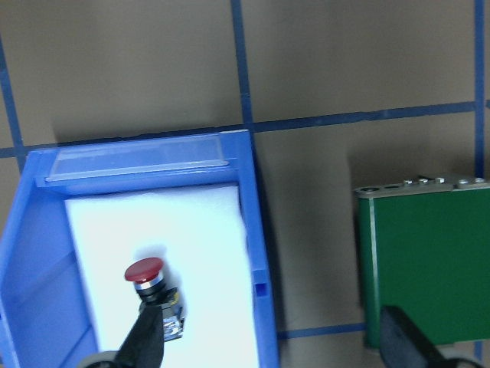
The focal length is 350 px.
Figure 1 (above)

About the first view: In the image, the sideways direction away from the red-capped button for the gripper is right.
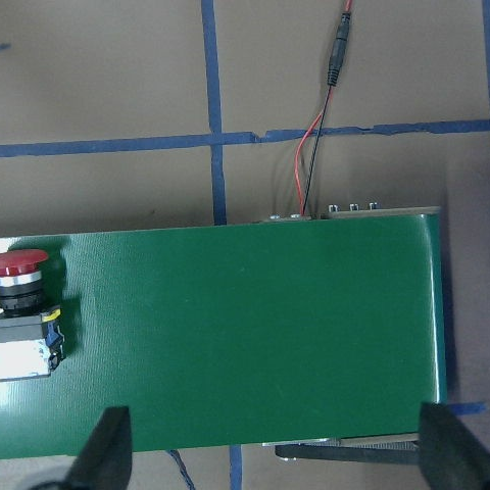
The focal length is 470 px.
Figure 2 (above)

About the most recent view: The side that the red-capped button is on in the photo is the left.
